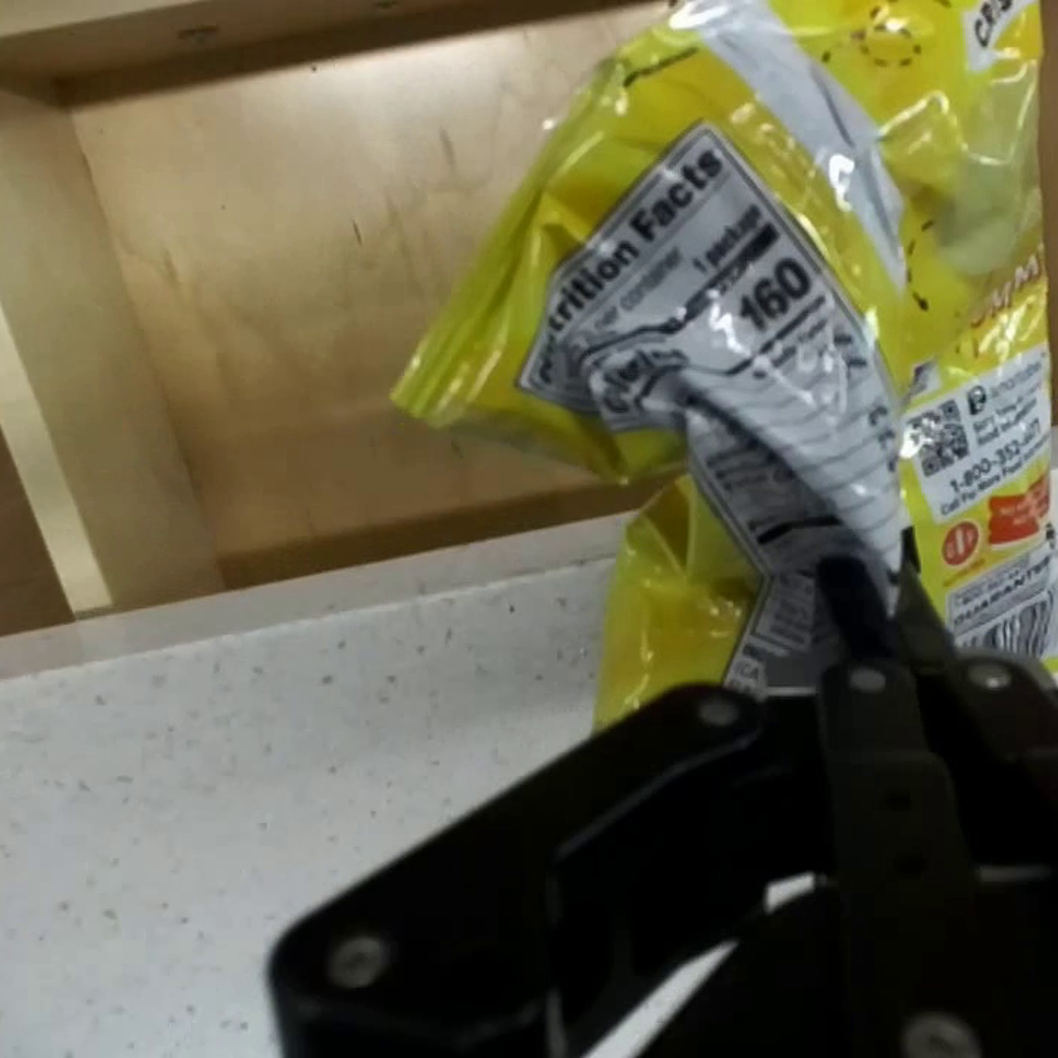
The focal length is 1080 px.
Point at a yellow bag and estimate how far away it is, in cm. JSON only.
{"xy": [751, 303], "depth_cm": 13.6}
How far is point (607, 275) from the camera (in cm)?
13.7
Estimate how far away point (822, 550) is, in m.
0.154
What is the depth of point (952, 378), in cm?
16.5
